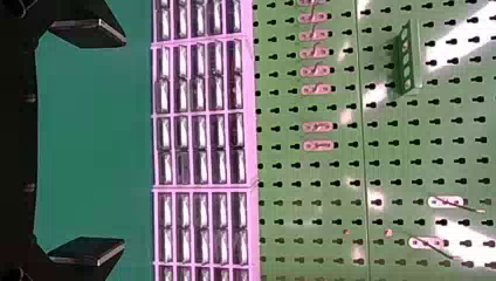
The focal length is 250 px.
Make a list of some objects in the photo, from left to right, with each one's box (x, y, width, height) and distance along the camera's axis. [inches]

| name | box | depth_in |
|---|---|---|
| pink storage rack | [151, 0, 109, 281] | 21.2 |
| green pegboard | [254, 0, 242, 281] | 25.0 |

